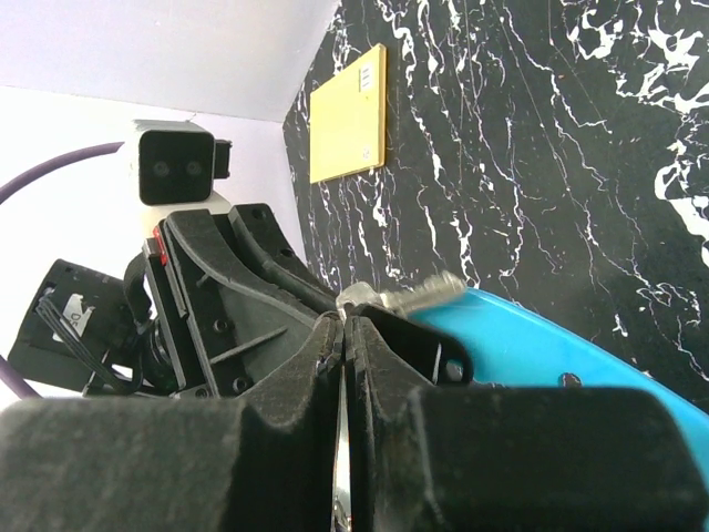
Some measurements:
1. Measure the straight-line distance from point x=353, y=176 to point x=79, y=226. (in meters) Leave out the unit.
0.439
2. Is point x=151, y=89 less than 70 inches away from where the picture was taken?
yes
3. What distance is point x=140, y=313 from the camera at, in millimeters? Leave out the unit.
269
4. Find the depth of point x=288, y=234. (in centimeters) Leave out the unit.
82.3
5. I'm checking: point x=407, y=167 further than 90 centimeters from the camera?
no
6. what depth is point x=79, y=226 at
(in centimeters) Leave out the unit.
67.7
